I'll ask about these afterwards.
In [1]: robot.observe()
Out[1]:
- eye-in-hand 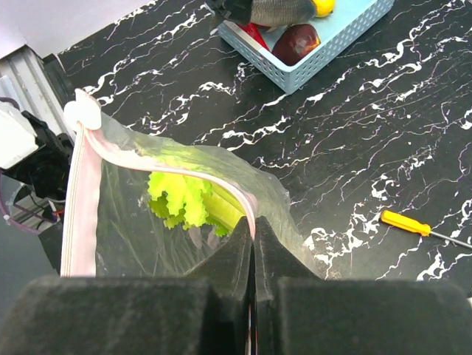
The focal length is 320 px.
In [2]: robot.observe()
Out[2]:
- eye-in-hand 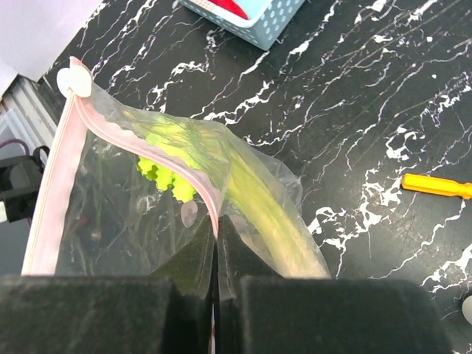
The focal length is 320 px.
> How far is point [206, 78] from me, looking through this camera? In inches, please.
Along the camera's viewing axis, point [206, 78] is 19.6 inches out.
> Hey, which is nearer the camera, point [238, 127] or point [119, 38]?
Of point [238, 127] and point [119, 38], the camera is closer to point [238, 127].
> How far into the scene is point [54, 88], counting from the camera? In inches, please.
The photo places point [54, 88] at a depth of 24.2 inches.
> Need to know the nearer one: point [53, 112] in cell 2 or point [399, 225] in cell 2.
Comparing how far point [53, 112] in cell 2 and point [399, 225] in cell 2 are from the camera, the nearer is point [399, 225] in cell 2.
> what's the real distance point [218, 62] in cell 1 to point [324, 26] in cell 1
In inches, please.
The distance separating point [218, 62] in cell 1 and point [324, 26] in cell 1 is roughly 8.2 inches.
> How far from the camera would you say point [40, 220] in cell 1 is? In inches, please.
Point [40, 220] in cell 1 lies at roughly 21.0 inches from the camera.
